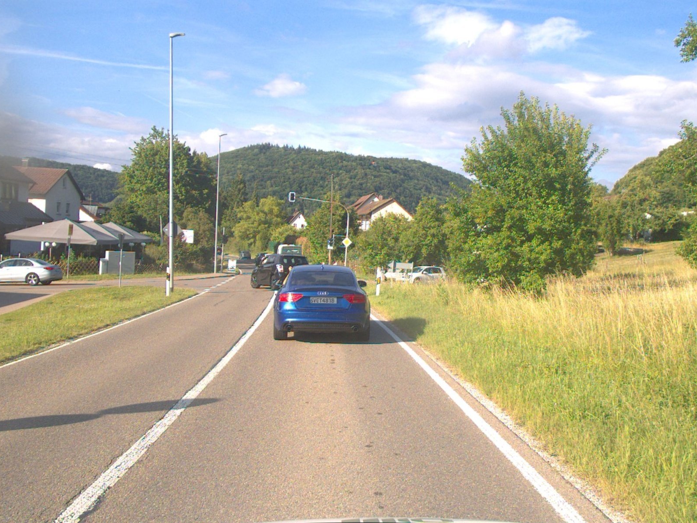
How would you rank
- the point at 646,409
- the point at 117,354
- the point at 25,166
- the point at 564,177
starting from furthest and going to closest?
the point at 25,166
the point at 564,177
the point at 117,354
the point at 646,409

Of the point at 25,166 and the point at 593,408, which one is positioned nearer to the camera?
the point at 593,408

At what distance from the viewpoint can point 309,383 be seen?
28.0ft

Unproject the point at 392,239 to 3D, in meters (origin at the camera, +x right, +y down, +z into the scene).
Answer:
(3.84, -1.87, 61.54)

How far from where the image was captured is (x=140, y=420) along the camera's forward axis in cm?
655

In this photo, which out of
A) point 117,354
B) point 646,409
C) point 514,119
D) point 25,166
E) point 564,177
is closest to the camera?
point 646,409

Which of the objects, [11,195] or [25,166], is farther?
[25,166]

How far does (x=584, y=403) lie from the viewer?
22.1 ft

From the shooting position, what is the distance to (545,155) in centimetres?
2168

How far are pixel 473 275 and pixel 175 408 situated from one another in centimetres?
1708

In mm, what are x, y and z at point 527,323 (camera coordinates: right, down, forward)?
(3593, 1189, 14065)

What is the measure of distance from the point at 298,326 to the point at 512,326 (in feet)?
15.1

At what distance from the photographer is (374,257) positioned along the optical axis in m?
55.6

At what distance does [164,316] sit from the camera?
18176mm

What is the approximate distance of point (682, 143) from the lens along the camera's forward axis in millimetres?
20321

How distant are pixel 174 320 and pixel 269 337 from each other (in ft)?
14.0

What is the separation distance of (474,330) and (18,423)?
8591mm

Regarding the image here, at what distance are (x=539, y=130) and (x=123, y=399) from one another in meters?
18.1

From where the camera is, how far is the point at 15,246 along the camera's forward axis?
58.9 metres

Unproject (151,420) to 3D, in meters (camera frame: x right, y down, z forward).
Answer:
(-1.85, 1.43, 6.67)

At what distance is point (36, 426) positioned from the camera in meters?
6.38

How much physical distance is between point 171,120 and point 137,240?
3309 centimetres

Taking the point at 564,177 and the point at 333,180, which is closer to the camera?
the point at 564,177
